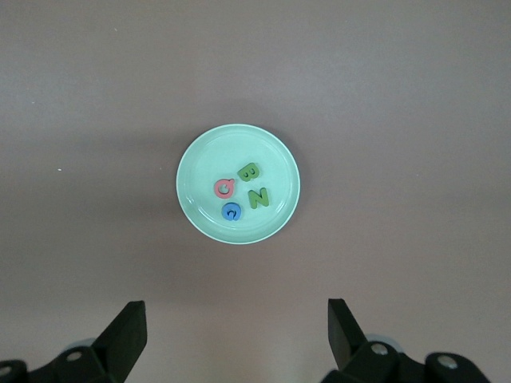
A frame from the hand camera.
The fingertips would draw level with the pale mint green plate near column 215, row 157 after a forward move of 34.9 centimeters.
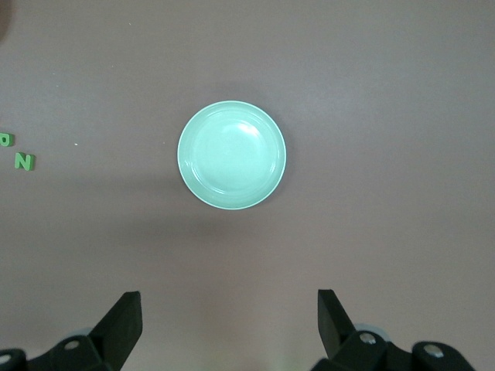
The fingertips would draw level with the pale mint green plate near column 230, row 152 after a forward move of 40.9 centimeters.
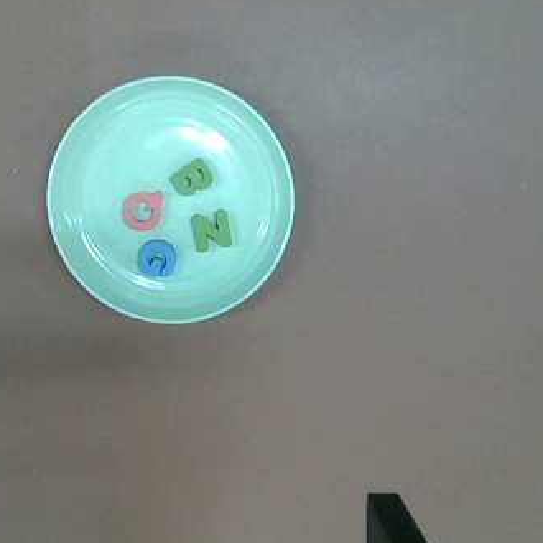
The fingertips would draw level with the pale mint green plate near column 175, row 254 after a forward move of 37.6 centimeters.
